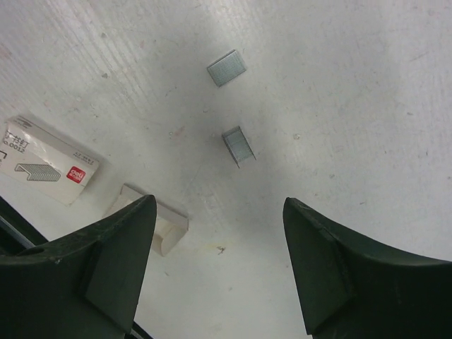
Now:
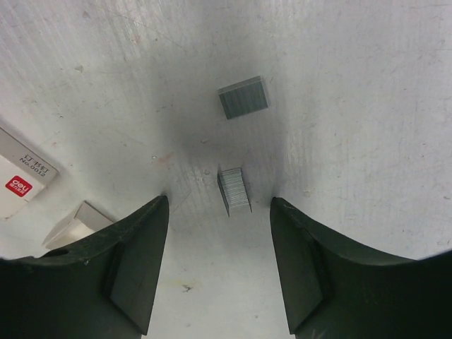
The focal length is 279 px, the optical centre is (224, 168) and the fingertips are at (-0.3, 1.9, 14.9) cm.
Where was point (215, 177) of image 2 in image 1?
[221, 139]
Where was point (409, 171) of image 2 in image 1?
[371, 97]
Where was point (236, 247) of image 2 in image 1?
[252, 199]
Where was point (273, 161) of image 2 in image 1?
[262, 114]
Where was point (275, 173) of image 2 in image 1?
[267, 124]
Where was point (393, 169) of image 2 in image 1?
[358, 99]
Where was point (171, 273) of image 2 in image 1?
[204, 238]
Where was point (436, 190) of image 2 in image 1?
[399, 109]
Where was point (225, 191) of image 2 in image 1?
[231, 149]
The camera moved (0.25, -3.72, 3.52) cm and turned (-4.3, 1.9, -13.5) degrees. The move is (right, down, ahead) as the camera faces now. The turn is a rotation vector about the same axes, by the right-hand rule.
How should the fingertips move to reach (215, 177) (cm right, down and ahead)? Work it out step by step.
In image 1: (221, 139)
Lens distortion: small
Corrected for the turn = (221, 139) rotated by (4.3, -1.9, 13.5) degrees = (221, 117)
Shift in y = 117 − 177 = -60 px
Pixels from centre = 117 − 168 = -51 px
Depth = (focal length × move down − pixels from centre × move ahead) / shift = (279 × (-3.72) − (-51) × 3.52) / (-60) = (-1037.88 − (-179.52)) / (-60) = -858.36 / (-60) = 14.3 cm
Right of the camera = (x − centre x) × depth / focal length = (215 − 224) × 14.3 / 279 = -0.5 cm
Down from the camera = (y − centre y) × depth / focal length = (177 − 168) × 14.3 / 279 = 0.5 cm
Offset = (right, down, depth) − fingertips = (-0.5, 0.5, 14.3) − (-0.3, 1.9, 14.9) = (-0.2, -1.4, -0.6) cm
Between the fingers? maybe
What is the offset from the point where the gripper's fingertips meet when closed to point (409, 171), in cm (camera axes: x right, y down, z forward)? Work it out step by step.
In image 1: (371, 97)
Lens distortion: small
Corrected for the turn = (371, 97) rotated by (4.3, -1.9, 13.5) degrees = (377, 111)
Shift in y = 111 − 171 = -60 px
Pixels from centre = 111 − 168 = -57 px
Depth = (focal length × move down − pixels from centre × move ahead) / shift = (279 × (-3.72) − (-57) × 3.52) / (-60) = (-1037.88 − (-200.64)) / (-60) = -837.24 / (-60) = 14.0 cm
Right of the camera = (x − centre x) × depth / focal length = (409 − 224) × 14.0 / 279 = 9.3 cm
Down from the camera = (y − centre y) × depth / focal length = (171 − 168) × 14.0 / 279 = 0.2 cm
Offset = (right, down, depth) − fingertips = (9.3, 0.2, 14.0) − (-0.3, 1.9, 14.9) = (9.6, -1.7, -0.9) cm
Between the fingers? no
